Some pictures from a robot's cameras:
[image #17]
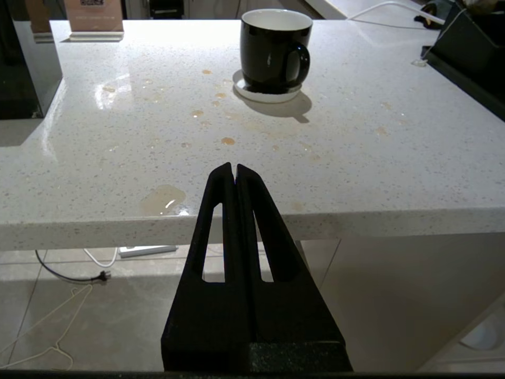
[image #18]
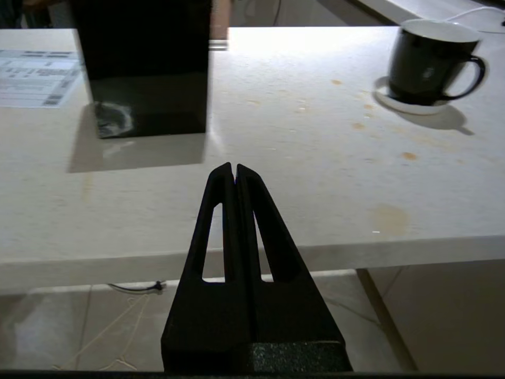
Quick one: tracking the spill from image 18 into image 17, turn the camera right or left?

left

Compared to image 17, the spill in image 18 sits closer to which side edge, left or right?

right

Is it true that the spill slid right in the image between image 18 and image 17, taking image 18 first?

no

